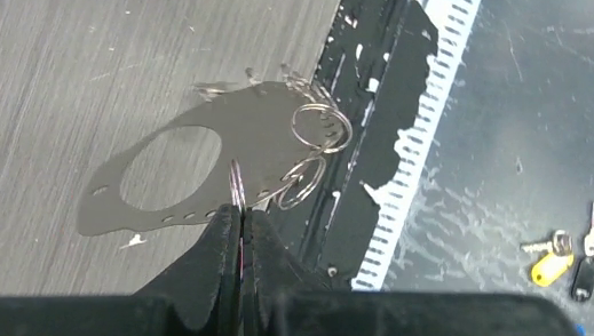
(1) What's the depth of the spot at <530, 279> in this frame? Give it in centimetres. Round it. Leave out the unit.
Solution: 51
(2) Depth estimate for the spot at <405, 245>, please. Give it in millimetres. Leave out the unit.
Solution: 479
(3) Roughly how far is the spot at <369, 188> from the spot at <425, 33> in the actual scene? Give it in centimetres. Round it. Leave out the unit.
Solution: 15
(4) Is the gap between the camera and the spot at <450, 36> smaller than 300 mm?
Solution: no
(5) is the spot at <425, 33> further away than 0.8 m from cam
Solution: no
